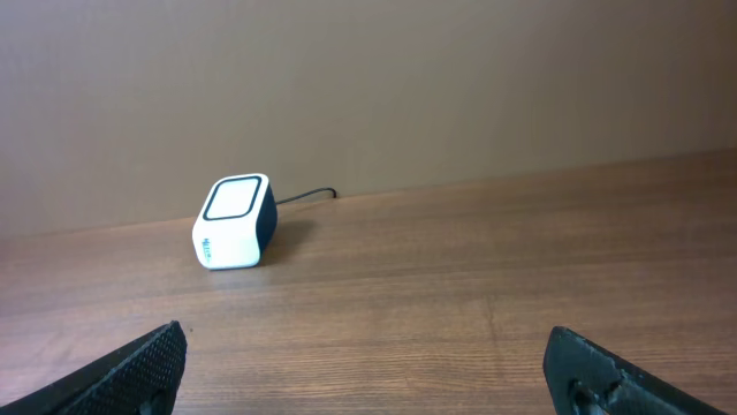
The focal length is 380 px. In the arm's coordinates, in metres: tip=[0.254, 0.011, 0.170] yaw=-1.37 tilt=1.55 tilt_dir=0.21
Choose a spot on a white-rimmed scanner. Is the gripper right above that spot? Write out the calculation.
White-rimmed scanner: pixel (236, 219)
Where the gripper would land: below the picture
Gap right in the picture ≈ -0.193 m
Gap up in the picture ≈ 0.352 m
Picture right, in the arm's axes = (cos(yaw), sin(yaw)) = (cos(-1.37), sin(-1.37)) = (0.199, -0.980)
Picture up, in the arm's axes = (-sin(yaw), cos(yaw)) = (0.980, 0.199)
Move = gap right * picture right + gap up * picture up = -0.193 * (0.199, -0.980) + 0.352 * (0.980, 0.199) = (0.307, 0.259) m
Goal = tip + move = (0.254, 0.011) + (0.307, 0.259) = (0.561, 0.270) m
Distance to move = sqrt(0.307^2 + 0.259^2) = 0.402 m
Lined up (within 0.02 m)? 0.402 >= 0.02, so no
